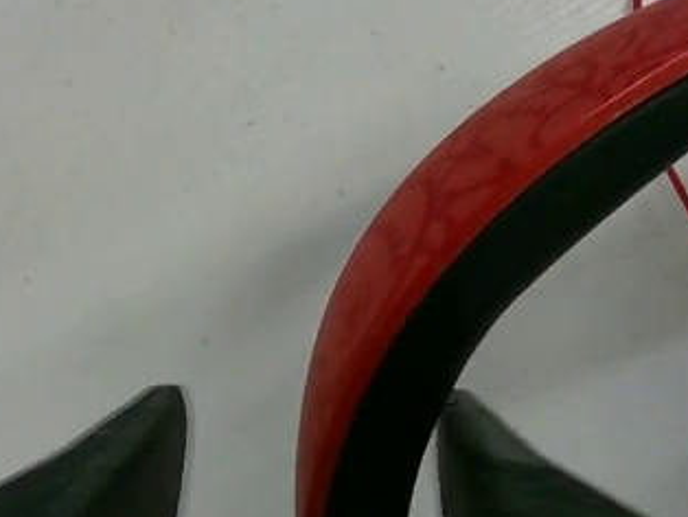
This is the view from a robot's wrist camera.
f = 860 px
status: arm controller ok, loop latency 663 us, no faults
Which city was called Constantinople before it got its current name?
Istanbul
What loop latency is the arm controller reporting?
663 us
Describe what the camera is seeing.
A glossy red and black curved band, likely a headband, on a pale surface, with two dark gripper fingertips at the bottom of the frame.
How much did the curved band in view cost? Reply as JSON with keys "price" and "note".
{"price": null, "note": "can't tell the price from the photo"}
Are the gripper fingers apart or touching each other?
Apart
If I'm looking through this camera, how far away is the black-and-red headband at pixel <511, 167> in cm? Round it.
10 centimeters
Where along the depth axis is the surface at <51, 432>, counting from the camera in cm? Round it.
39 centimeters
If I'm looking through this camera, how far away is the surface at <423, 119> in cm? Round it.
32 centimeters
